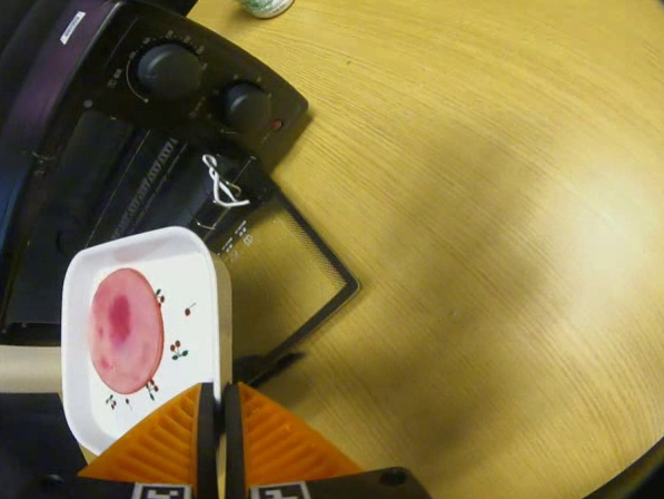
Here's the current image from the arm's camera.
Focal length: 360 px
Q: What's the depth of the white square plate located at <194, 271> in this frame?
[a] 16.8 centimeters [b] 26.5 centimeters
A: a
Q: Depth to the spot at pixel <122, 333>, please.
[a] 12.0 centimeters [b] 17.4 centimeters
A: b
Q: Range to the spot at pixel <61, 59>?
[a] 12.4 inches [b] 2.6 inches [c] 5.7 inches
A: c
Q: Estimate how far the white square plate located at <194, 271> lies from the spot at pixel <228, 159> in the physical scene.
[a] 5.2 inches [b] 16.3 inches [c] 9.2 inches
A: a
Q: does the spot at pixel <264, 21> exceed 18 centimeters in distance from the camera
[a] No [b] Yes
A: b
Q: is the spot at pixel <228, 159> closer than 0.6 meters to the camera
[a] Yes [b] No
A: a
